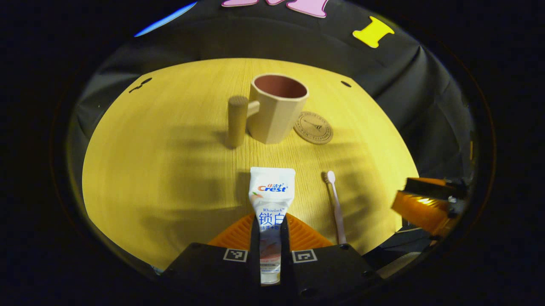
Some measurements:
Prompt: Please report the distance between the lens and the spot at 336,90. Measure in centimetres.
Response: Its depth is about 40 cm.

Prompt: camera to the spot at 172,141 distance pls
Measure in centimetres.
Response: The depth is 20 cm.

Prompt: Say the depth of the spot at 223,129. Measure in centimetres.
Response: Somewhere near 23 cm.

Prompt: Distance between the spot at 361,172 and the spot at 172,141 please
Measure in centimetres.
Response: Around 38 cm, point to point.

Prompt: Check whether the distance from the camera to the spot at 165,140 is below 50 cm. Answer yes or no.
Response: Yes

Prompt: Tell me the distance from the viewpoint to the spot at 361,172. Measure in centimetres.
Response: The depth is 24 cm.

